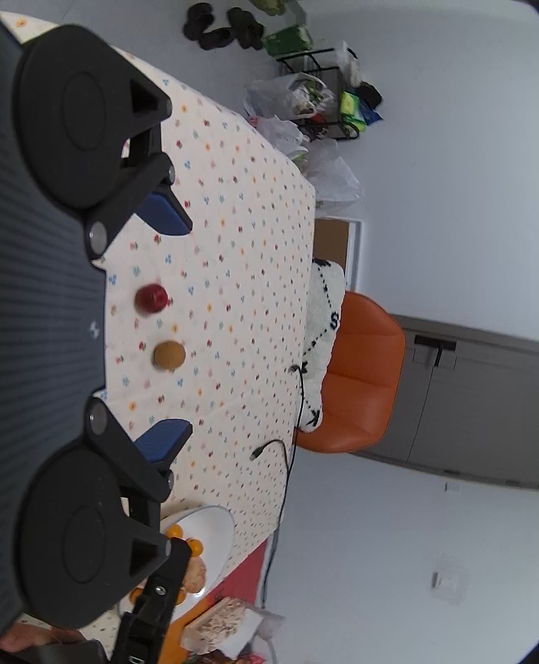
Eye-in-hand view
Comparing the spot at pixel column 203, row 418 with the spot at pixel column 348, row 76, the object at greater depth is the spot at pixel column 348, row 76.
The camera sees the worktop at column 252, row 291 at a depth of 0.37 m.
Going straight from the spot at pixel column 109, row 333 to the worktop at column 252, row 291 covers 0.20 m.
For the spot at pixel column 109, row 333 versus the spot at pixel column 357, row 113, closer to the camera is the spot at pixel column 109, row 333.
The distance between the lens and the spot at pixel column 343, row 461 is 1.66 m.
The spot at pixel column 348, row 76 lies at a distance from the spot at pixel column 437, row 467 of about 2.32 m.
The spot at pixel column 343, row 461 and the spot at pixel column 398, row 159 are 1.76 m apart.
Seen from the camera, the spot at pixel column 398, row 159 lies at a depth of 1.40 m.
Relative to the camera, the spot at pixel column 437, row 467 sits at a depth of 1.48 m.
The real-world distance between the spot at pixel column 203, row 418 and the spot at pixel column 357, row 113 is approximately 1.73 m.
